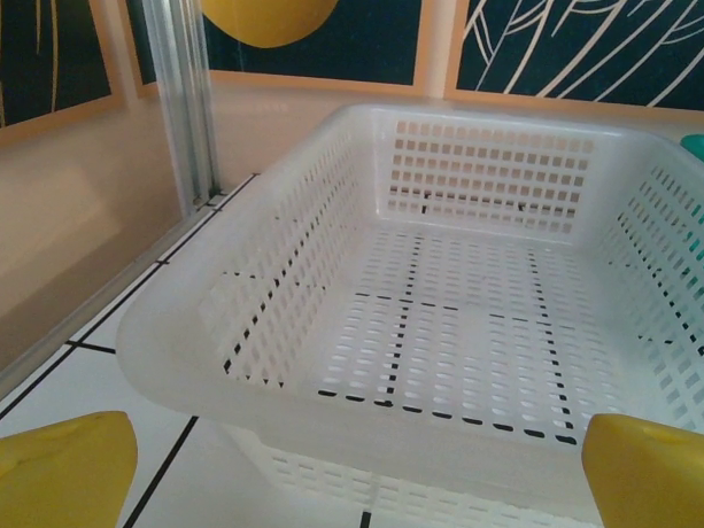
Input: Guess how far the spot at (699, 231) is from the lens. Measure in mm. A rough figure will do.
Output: 268mm
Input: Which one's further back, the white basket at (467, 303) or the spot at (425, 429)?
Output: the white basket at (467, 303)
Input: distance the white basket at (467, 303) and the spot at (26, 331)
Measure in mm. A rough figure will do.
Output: 330mm
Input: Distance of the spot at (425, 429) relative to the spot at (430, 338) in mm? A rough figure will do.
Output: 179mm
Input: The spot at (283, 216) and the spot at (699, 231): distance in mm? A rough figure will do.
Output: 246mm
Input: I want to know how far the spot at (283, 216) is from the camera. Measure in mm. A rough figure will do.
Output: 255mm
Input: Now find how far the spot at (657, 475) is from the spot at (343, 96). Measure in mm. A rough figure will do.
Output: 450mm
